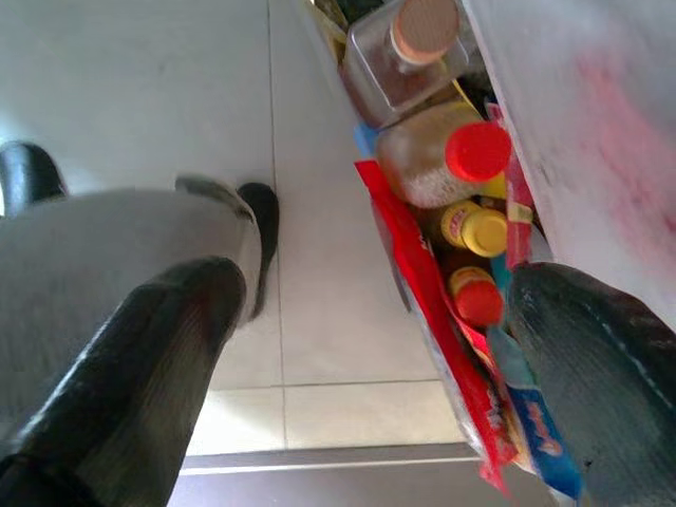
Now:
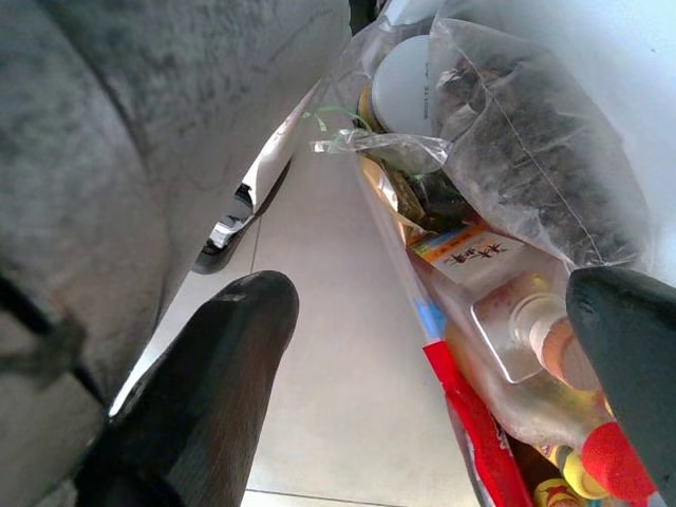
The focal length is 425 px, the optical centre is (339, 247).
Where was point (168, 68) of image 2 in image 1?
out of view
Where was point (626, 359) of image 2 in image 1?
on the gripper
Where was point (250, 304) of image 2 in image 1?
on the gripper
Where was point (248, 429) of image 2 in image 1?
on the gripper
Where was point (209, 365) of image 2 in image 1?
on the gripper
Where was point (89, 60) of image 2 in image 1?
out of view
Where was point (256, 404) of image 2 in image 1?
on the gripper
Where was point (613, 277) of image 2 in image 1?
out of view
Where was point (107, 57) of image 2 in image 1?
out of view
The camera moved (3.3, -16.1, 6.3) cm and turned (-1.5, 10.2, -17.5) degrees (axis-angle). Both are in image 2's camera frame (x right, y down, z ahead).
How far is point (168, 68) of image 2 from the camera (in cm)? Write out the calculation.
Match in image 1: out of view, so can't triangulate
Depth by eye ≈ 7.2 cm
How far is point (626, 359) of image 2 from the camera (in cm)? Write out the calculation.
Match in image 1: it moves with the camera, so can't triangulate
Depth by eye ≈ 8.2 cm
